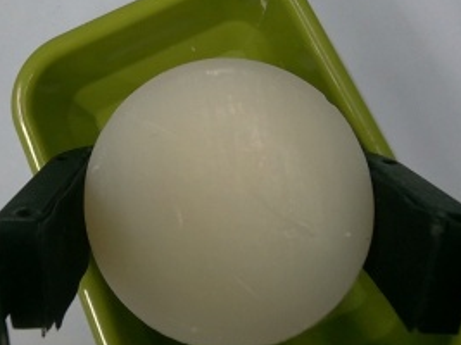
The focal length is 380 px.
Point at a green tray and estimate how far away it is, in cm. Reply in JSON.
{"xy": [232, 11], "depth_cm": 12.2}
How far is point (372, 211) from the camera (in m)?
0.079
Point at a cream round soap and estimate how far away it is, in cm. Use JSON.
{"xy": [230, 197], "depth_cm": 7.1}
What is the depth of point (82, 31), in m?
0.111
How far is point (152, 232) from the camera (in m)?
0.074
